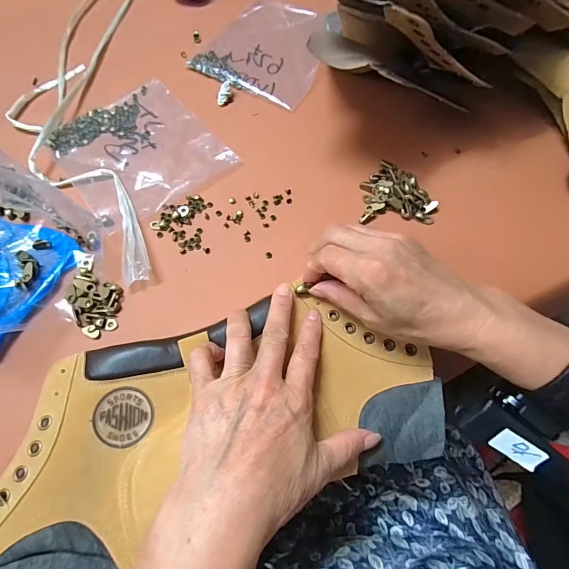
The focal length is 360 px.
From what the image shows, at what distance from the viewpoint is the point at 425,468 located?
377mm

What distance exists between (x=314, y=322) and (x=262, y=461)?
4.43 inches

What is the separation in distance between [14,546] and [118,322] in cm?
14.8

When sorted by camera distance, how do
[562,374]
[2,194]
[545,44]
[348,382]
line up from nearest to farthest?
[562,374]
[348,382]
[2,194]
[545,44]

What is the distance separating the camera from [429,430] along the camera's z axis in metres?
0.267

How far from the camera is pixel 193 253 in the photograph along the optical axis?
31.3 cm

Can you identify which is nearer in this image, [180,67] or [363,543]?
[363,543]

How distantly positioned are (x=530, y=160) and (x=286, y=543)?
48.0 centimetres

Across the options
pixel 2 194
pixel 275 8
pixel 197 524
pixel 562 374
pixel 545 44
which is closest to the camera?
pixel 197 524

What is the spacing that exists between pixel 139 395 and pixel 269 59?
391mm

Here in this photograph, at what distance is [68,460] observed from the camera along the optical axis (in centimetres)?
23.5

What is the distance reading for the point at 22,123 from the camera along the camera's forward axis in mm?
372

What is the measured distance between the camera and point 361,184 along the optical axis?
0.350 metres

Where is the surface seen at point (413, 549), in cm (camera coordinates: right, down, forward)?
(10.0, 20.5, 28.8)

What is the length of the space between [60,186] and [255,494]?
0.304m

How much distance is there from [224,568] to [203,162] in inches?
12.42

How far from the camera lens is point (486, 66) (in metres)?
0.393

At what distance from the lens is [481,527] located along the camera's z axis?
361 mm

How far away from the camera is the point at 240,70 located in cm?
41.0

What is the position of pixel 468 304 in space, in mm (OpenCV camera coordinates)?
(117, 13, 237)

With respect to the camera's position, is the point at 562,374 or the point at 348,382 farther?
the point at 348,382

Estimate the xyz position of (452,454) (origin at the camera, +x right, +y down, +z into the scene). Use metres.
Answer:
(0.183, 0.187, 0.409)

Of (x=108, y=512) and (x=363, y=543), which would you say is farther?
(x=363, y=543)
